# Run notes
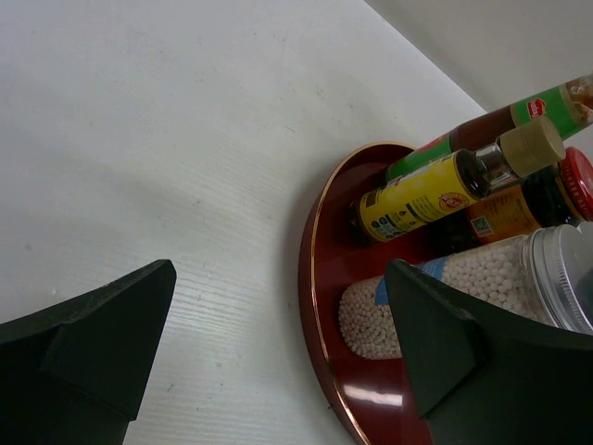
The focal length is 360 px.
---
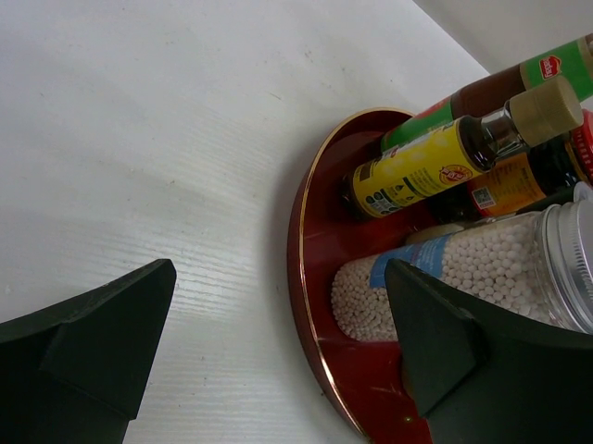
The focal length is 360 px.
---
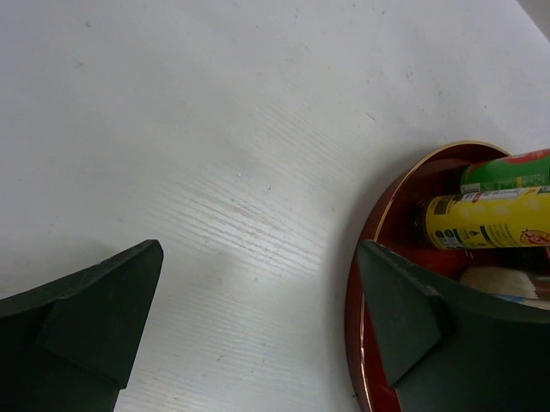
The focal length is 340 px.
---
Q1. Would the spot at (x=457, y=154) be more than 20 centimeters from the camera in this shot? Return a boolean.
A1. True

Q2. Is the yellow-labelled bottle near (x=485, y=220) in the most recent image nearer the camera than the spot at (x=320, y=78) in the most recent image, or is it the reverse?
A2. The yellow-labelled bottle near (x=485, y=220) in the most recent image.

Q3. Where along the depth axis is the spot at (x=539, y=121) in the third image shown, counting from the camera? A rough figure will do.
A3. 40 centimeters.

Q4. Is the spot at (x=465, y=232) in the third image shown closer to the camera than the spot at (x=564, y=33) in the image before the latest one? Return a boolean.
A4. True

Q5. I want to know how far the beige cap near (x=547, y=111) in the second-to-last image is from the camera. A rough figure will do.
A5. 18 centimeters.

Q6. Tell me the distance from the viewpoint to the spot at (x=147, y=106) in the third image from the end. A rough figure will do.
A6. 24 centimeters.

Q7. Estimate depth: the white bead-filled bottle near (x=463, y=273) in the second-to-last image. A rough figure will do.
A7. 17 centimeters.

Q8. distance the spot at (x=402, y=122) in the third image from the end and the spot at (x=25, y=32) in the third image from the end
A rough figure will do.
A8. 36 centimeters.

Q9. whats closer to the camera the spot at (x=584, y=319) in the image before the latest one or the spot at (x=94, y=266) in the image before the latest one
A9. The spot at (x=584, y=319) in the image before the latest one.

